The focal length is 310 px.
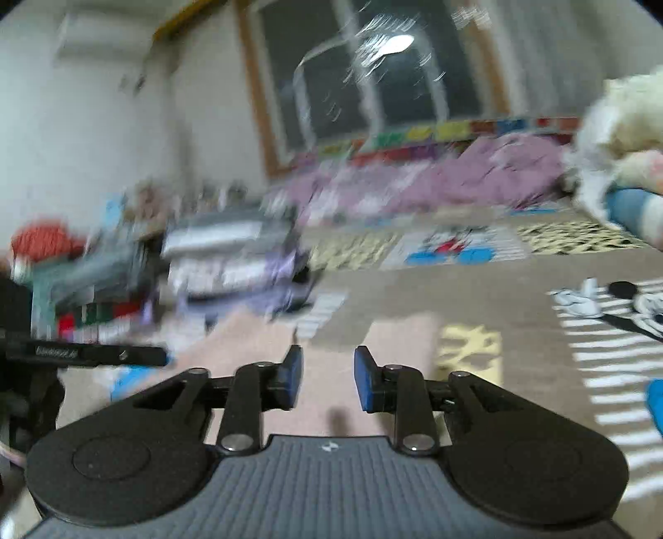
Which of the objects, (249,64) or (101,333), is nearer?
(101,333)

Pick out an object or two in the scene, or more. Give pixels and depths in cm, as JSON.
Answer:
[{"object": "purple blanket", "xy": [447, 174], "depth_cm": 121.6}]

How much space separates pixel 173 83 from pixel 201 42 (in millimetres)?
425

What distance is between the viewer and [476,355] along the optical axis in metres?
0.250

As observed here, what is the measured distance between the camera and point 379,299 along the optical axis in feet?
1.369

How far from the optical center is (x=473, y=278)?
1.350 feet

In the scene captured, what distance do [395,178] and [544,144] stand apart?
0.717m

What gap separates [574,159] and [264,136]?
5.732 ft

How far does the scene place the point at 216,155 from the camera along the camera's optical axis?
201.8cm

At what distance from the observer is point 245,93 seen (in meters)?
1.760

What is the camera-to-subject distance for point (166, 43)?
180.6 cm

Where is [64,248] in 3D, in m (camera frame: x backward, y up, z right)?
(-0.961, 0.137, -1.129)

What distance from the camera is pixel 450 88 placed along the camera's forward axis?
1.317 meters

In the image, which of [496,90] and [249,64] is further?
[249,64]

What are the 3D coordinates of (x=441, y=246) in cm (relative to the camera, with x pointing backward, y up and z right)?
(-60.3, 7.1, 23.5)

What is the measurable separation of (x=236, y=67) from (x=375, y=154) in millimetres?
1197

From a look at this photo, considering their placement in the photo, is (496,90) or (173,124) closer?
(496,90)

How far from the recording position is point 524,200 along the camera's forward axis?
93.5 cm
